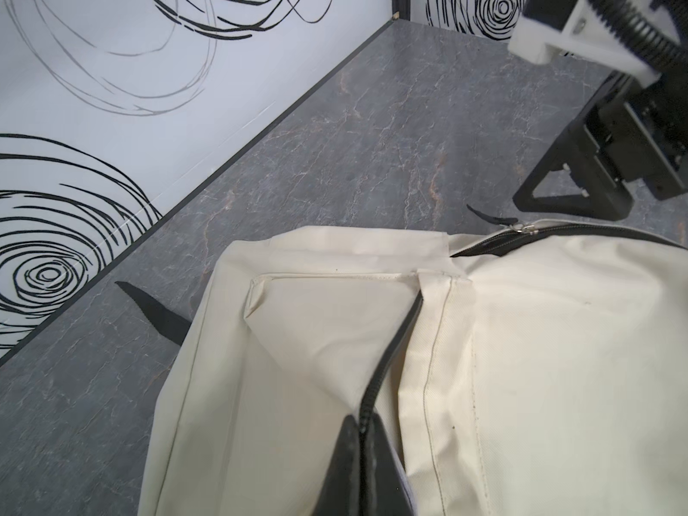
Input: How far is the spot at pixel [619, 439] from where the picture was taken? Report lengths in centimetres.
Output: Roughly 17.0 centimetres.
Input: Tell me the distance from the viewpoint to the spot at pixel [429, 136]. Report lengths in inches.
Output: Roughly 16.5 inches.
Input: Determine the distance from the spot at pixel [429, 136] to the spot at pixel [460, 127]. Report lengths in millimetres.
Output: Roughly 48 millimetres.
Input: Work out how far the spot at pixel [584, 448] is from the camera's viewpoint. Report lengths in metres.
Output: Roughly 0.171 metres.
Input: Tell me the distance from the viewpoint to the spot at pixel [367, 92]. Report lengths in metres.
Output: Roughly 0.497 metres.
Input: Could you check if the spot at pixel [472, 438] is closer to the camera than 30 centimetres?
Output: Yes.
